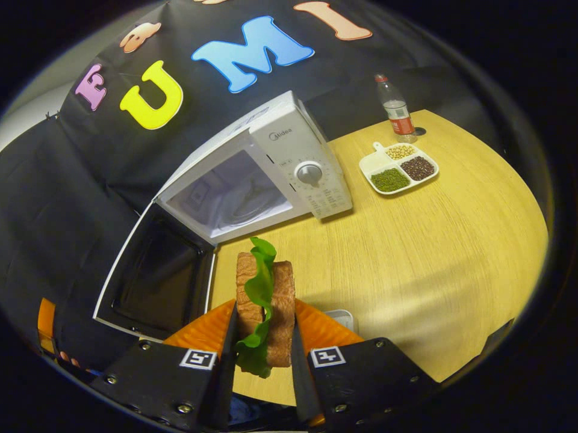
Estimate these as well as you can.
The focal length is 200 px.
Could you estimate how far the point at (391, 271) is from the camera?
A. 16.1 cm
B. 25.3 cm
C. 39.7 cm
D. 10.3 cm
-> B
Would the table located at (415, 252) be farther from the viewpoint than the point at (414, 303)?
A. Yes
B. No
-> A
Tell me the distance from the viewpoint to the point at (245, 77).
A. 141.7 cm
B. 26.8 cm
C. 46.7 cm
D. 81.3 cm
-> C
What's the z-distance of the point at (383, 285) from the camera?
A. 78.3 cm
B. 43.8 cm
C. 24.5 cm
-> C
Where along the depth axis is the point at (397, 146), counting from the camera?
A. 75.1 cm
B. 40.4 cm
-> B
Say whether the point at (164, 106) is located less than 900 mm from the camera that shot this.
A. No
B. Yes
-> B
